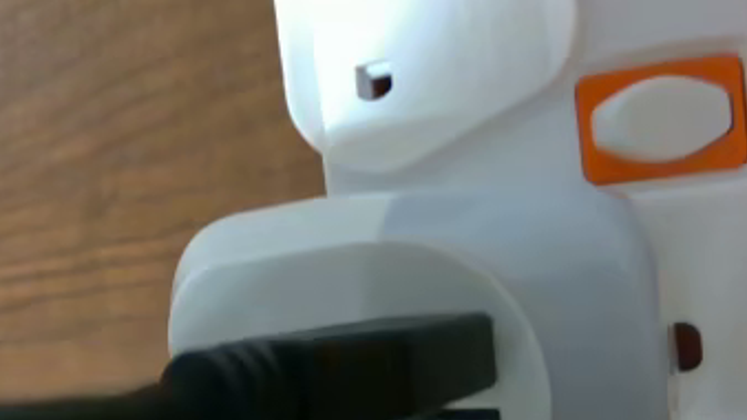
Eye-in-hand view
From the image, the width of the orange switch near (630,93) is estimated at 1.5 cm.
